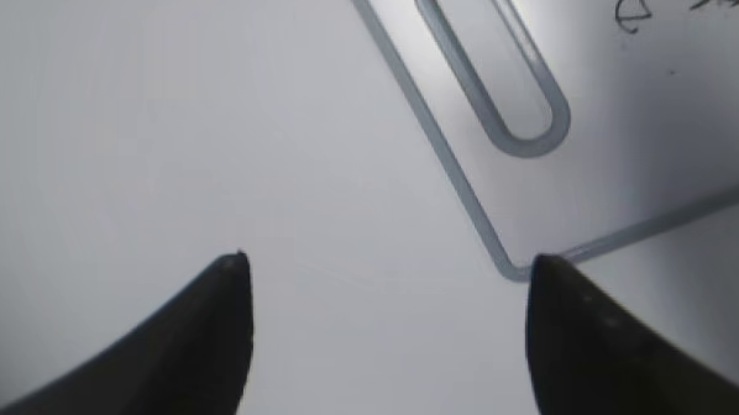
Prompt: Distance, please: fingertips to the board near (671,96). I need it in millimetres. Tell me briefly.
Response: approx 208 mm

